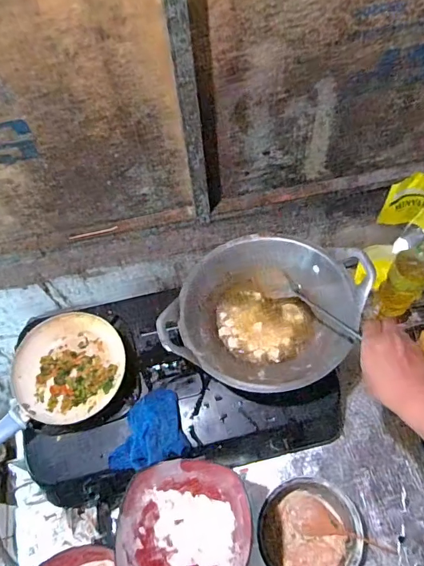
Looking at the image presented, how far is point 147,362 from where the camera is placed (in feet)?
2.677

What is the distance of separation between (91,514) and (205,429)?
0.291 metres

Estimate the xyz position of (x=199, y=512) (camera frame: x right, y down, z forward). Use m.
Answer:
(-0.019, 0.342, 0.611)

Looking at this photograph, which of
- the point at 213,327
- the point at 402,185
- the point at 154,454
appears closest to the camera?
the point at 154,454

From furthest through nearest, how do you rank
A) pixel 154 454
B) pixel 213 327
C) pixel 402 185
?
pixel 402 185, pixel 213 327, pixel 154 454

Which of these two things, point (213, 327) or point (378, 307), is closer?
point (213, 327)

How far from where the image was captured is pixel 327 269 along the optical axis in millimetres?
790

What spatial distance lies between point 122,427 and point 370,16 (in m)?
0.764

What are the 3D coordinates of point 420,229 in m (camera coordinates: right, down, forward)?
(0.461, -0.116, 0.946)

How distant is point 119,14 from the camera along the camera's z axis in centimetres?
60.9

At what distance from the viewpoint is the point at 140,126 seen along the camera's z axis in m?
0.752

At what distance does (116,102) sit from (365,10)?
1.289 feet

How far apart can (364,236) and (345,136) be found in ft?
0.779

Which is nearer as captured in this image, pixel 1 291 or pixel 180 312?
pixel 180 312

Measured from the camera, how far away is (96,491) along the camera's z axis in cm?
76.6

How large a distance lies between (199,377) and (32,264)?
0.460m

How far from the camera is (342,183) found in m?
0.928

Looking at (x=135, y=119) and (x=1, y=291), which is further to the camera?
(x=1, y=291)

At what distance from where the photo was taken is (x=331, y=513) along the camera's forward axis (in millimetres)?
751

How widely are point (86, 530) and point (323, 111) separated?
2.931 ft

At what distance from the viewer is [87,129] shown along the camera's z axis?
29.49 inches

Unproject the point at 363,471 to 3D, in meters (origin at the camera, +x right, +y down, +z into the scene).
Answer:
(0.298, 0.373, 0.804)

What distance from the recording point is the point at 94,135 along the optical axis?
29.92 inches
